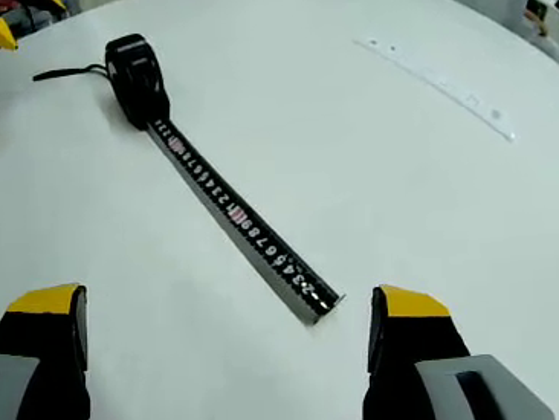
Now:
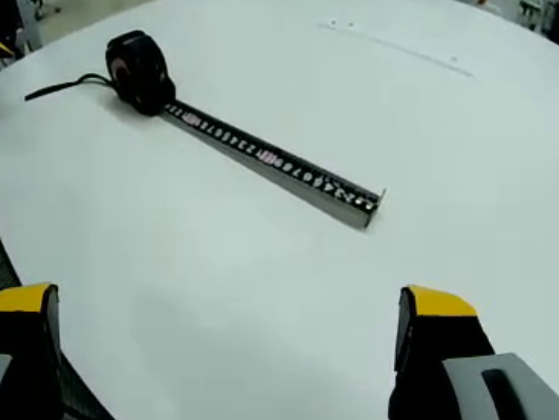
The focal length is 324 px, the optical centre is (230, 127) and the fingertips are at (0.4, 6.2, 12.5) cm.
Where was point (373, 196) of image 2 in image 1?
[333, 294]
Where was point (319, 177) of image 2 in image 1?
[283, 255]
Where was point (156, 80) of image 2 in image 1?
[149, 92]
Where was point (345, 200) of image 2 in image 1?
[300, 291]
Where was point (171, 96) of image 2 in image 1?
[164, 112]
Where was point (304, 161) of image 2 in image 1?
[272, 231]
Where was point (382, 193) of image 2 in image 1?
[343, 295]
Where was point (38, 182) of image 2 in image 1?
[20, 183]
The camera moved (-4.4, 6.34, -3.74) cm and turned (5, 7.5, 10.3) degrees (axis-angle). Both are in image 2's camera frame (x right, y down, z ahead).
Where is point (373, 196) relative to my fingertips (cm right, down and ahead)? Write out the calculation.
In image 1: (333, 294)
Lens distortion: too large to triangulate
Depth ≈ 22.5 cm
Right of the camera ≈ 10.8 cm
Down from the camera ≈ 5.2 cm
From the fingertips = (right, down, depth) − fingertips = (10.8, 5.2, 22.5) − (0.4, 6.2, 12.5) = (10.4, -1.0, 10.0) cm
Would closing now pinch that exact spot? no
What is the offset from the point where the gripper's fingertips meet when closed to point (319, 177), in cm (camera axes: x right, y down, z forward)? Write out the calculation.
In image 1: (283, 255)
Lens distortion: small
With the camera's turn undone = (283, 255) rotated by (-5, -7.5, -10.3) degrees = (266, 278)
Shift in y = 278 − 177 = 101 px
Pixels from centre = 278 − 127 = 151 px
Depth = (focal length × move down − pixels from centre × move ahead) / shift = (324 × 6.34 − 151 × (-3.74)) / 101 = (2054.16 − (-564.74)) / 101 = 2618.9 / 101 = 25.9 cm
Right of the camera ≈ 7.4 cm
Down from the camera ≈ 4.1 cm
From the fingertips = (right, down, depth) − fingertips = (7.4, 4.1, 25.9) − (0.4, 6.2, 12.5) = (7.0, -2.1, 13.4) cm
Would closing now pinch that exact spot? no
